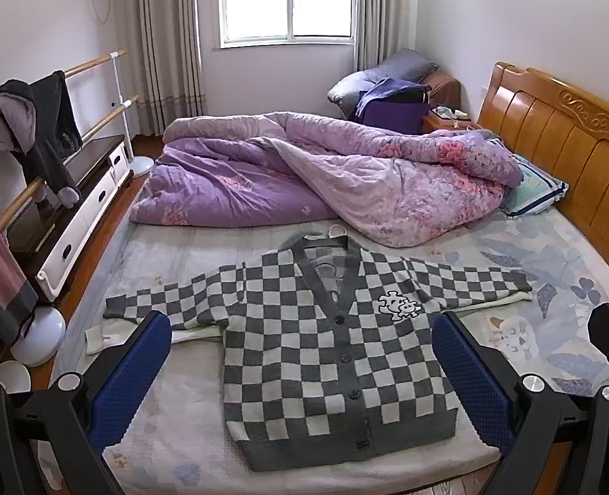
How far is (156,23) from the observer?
235.3 centimetres

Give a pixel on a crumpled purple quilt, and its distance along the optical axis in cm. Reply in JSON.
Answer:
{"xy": [329, 168], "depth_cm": 117.0}

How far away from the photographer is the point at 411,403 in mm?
641

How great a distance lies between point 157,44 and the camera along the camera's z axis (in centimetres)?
248.9

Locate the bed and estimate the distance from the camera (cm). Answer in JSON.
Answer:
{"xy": [175, 454], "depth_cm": 54.9}

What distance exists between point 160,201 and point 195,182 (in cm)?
16.1

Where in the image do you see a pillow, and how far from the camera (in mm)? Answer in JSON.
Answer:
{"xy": [535, 189], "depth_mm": 1229}

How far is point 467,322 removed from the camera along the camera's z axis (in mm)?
825

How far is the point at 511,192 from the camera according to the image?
1259 mm

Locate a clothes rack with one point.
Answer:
(20, 203)

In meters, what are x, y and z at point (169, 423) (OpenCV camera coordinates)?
(-0.297, 0.398, 0.602)

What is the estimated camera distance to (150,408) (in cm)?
62.5

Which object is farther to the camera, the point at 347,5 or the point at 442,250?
the point at 347,5

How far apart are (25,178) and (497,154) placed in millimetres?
2276

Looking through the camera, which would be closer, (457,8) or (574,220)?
(574,220)

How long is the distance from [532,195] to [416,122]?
1.314m

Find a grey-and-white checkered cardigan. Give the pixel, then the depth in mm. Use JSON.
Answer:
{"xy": [334, 348], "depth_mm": 768}

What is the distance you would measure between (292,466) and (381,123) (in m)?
2.312

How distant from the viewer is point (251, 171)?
1.298 m

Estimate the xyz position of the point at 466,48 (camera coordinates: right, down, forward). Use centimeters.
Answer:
(132.3, -156.6, 201.3)

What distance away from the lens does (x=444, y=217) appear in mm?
1090

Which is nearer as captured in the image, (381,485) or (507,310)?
(381,485)

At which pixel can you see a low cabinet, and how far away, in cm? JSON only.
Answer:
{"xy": [80, 210], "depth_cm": 161.3}
